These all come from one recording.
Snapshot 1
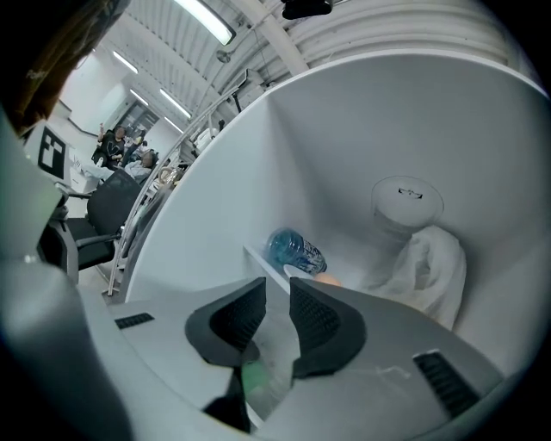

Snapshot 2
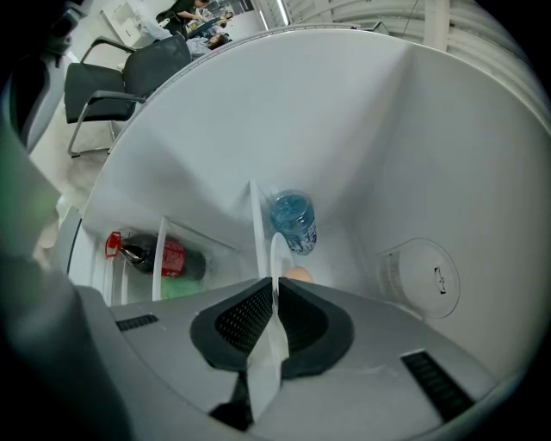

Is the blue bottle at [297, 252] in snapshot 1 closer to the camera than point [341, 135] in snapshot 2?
No.
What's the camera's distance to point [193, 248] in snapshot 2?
37.9 cm.
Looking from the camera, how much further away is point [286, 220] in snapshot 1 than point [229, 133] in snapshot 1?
13.5 cm.
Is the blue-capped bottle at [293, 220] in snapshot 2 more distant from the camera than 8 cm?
Yes.
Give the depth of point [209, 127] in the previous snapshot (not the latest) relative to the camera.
76.8 cm.
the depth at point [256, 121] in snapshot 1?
17.6 cm.
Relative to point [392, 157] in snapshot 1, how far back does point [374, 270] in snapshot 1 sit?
17.8 cm.
